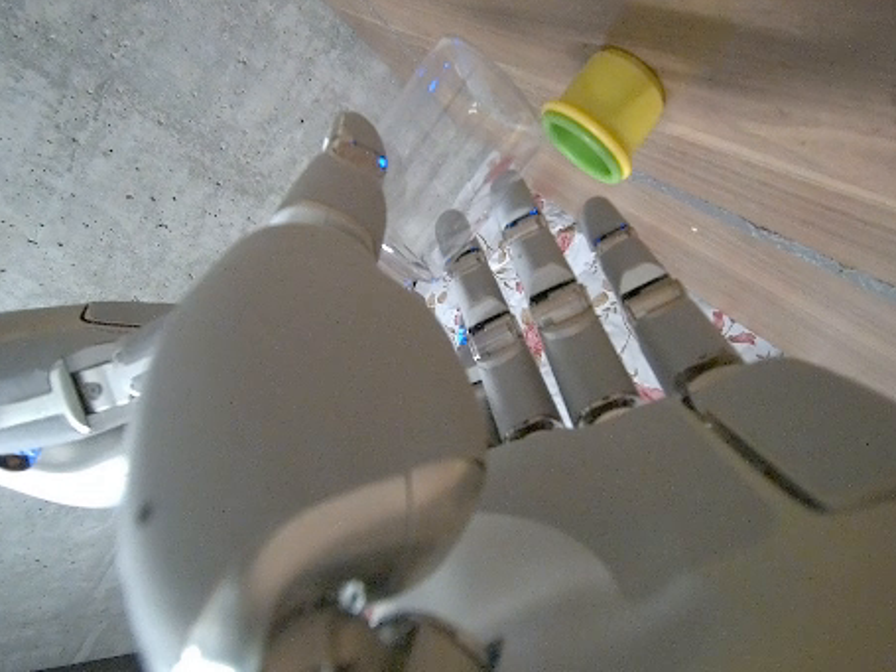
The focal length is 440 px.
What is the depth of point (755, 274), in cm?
32.1
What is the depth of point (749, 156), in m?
0.202
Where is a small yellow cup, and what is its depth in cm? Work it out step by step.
Location: (601, 119)
Opposite edges: (575, 79), (639, 143)
Span in the image = √((639 − 575)² + (143 − 79)²) = 91 px
Physical span ≈ 4.1 cm
Depth = focal length × physical span ÷ span in the image = 440 × 4.1 ÷ 91 = 19.8 cm
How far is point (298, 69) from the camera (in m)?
0.677
